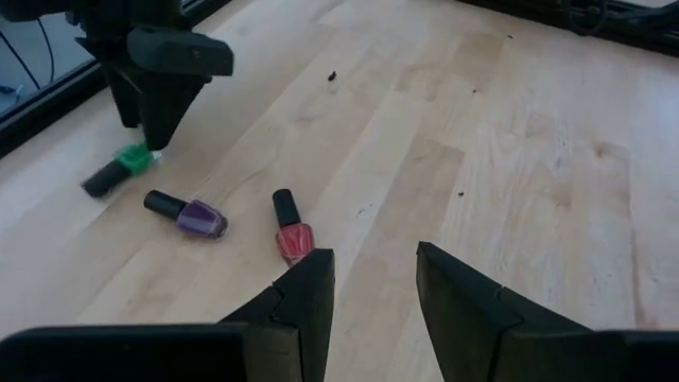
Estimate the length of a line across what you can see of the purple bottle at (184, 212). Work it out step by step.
Real span ≈ 6.3 cm
Edges: (148, 194), (224, 232)
Span in the image = √((224 - 148)² + (232 - 194)²) = 85 px
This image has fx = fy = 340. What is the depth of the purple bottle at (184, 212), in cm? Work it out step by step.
Depth = focal length · real span / span in the image = 340 · 6.3 / 85 = 25.2 cm
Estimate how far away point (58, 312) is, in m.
0.212
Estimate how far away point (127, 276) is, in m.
0.228
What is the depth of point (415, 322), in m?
0.220
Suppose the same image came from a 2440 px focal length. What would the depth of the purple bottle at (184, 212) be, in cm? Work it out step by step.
Depth = focal length · real span / span in the image = 2440 · 6.3 / 85 = 180.8 cm
